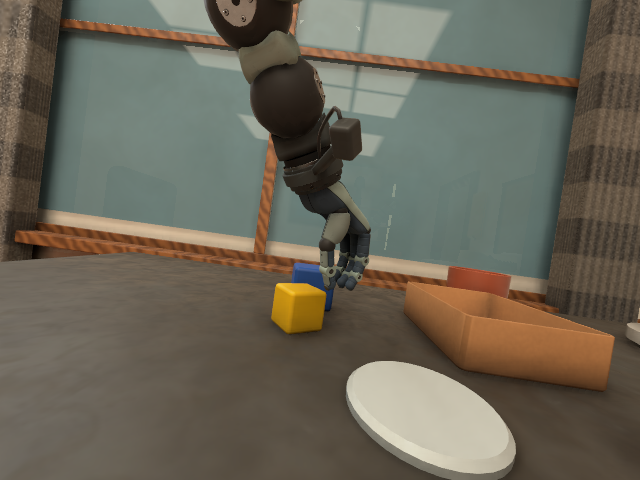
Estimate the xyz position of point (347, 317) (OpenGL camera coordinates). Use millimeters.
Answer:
(42, -118, -383)

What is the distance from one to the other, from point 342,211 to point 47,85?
1245 mm

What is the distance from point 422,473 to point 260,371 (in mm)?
128

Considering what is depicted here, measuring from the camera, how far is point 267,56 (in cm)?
20.3

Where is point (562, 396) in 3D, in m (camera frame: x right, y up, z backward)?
(0.226, -0.146, -0.235)

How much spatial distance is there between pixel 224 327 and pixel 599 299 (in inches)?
42.17

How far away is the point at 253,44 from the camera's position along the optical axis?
0.200 meters

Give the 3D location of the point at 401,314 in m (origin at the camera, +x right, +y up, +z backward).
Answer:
(0.143, -0.131, -0.443)

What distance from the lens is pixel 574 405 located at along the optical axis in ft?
0.730

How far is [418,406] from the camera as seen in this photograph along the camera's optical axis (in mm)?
176

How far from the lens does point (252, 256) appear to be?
888 millimetres

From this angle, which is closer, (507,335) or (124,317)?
(507,335)

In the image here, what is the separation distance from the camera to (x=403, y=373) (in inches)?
8.61

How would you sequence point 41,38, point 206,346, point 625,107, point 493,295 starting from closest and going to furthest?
1. point 206,346
2. point 493,295
3. point 625,107
4. point 41,38

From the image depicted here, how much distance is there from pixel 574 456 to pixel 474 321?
0.109 metres

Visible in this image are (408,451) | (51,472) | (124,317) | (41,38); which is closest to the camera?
(51,472)

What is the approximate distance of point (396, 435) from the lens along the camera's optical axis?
0.146m

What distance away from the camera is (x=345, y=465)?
0.433ft

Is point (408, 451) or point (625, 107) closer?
point (408, 451)

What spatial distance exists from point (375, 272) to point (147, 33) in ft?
3.817

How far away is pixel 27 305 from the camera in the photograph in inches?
10.64

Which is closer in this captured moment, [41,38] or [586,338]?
[586,338]

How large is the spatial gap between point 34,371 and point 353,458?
0.707 ft
